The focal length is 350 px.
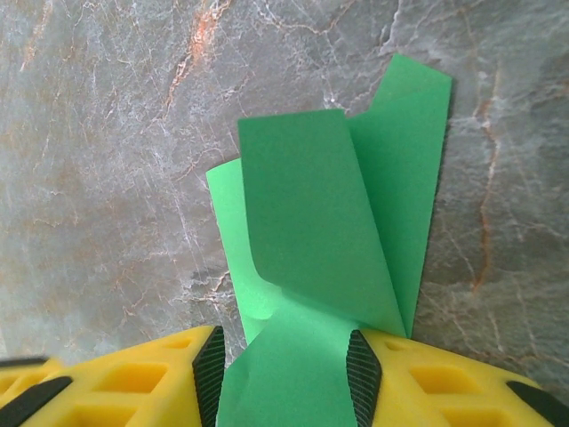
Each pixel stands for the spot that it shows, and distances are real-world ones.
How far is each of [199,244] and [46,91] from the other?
0.494 feet

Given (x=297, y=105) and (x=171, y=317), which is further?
(x=171, y=317)

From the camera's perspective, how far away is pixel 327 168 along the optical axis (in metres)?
0.078

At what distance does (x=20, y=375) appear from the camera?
0.484 feet

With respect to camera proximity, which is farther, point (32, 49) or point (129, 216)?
point (32, 49)

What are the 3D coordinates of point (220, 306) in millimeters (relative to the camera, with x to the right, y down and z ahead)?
(-26, 36, 131)

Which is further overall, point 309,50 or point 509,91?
point 309,50

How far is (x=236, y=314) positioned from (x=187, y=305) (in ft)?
0.106

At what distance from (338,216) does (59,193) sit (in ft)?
0.696

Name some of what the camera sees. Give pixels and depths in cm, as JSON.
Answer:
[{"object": "paper", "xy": [329, 205], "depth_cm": 8.0}]

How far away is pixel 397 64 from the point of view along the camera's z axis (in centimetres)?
7.1

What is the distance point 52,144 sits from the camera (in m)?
0.210

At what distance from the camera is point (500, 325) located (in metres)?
0.069

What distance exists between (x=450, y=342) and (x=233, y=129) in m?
0.081

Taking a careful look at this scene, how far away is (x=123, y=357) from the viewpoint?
71mm

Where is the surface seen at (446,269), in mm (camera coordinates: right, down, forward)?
(34, 12, 74)

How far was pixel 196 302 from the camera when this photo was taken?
14.1 centimetres

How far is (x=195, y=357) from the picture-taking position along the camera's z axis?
0.237ft
